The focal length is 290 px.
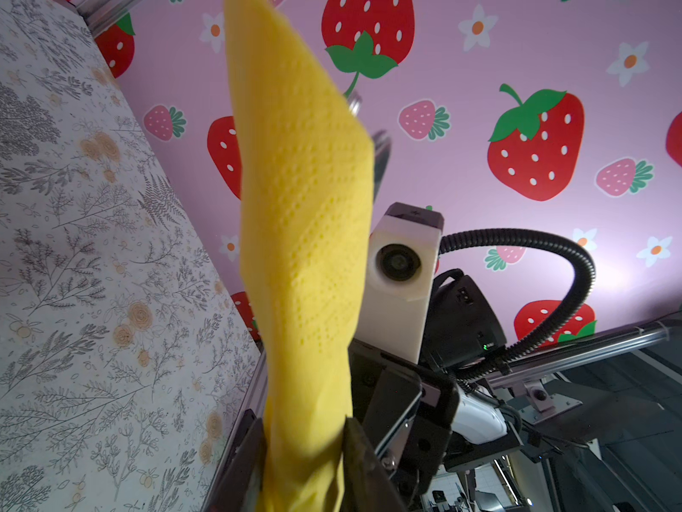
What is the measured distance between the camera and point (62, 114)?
1.185 ft

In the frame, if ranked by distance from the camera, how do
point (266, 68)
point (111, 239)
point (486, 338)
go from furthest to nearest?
point (111, 239), point (486, 338), point (266, 68)

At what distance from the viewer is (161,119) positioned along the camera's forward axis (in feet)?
1.905

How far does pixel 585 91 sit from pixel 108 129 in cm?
82.5

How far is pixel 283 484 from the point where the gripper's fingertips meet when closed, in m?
0.021

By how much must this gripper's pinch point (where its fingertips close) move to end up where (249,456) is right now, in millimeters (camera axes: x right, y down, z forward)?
(-12, -6, -21)

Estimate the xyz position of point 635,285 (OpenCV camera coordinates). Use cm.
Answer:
(61.8, 6.0, 68.4)

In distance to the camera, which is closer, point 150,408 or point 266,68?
point 266,68

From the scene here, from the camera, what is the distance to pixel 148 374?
0.349 meters

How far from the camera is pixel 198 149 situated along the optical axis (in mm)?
597

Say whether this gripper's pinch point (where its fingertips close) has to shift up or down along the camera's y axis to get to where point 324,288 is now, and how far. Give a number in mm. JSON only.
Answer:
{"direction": "up", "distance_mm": 48}

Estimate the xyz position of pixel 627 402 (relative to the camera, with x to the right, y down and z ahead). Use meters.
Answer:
(0.564, 0.273, 0.630)

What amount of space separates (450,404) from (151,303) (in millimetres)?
414

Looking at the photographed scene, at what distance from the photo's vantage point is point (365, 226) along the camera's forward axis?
0.065 m

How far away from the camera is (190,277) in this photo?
50.9 cm

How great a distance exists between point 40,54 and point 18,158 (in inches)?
7.44

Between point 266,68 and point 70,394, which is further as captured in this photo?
point 70,394

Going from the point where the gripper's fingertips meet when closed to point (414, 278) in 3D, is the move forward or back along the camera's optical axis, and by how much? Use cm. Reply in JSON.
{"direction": "forward", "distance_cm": 5.7}

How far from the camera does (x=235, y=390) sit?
521 mm

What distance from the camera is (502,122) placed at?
0.588 metres

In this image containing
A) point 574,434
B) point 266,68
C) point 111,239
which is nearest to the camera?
point 266,68

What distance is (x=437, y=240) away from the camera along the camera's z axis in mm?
144

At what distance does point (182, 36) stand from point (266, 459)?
715 mm

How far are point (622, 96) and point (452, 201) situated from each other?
0.308m

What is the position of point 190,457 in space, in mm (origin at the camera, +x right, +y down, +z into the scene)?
(-209, 261, 364)

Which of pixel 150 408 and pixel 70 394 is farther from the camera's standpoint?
pixel 150 408

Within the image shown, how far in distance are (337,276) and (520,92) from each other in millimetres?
665
